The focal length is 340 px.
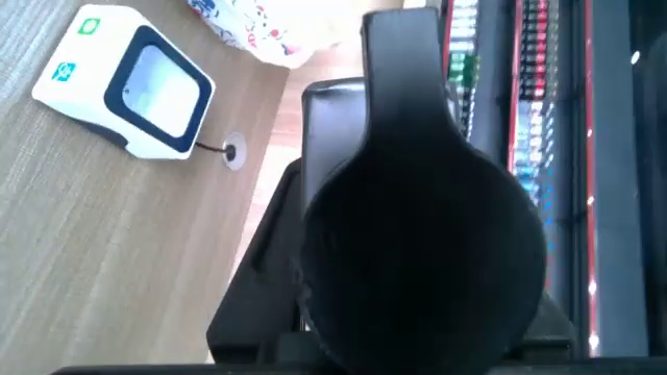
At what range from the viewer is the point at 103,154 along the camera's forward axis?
0.323 metres

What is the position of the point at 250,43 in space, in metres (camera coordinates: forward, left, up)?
(0.471, 0.112, 0.199)

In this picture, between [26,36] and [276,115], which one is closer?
[26,36]

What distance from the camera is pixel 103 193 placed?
0.327 meters

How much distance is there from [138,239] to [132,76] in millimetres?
183

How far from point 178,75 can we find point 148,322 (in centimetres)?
28.7

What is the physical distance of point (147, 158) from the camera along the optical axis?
370 millimetres

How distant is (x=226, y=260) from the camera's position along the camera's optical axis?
0.529 meters

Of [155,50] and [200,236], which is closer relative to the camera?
[155,50]

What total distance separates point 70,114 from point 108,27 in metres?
0.078

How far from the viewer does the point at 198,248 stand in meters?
0.468

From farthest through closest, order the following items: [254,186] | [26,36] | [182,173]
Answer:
[254,186] → [182,173] → [26,36]

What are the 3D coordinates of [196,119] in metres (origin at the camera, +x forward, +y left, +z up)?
(0.338, 0.134, 0.067)

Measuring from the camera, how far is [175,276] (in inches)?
17.02

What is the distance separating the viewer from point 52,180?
28.3 cm

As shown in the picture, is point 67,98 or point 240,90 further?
point 240,90

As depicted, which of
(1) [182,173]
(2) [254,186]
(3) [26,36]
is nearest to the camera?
(3) [26,36]

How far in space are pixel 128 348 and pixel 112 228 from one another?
14.5 centimetres

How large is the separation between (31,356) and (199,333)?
0.726 ft

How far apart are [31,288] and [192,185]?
19.5cm

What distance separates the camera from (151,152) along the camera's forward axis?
0.336 m

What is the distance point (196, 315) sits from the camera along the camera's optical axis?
0.481m

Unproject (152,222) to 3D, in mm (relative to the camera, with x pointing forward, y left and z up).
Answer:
(387, 204, -41)
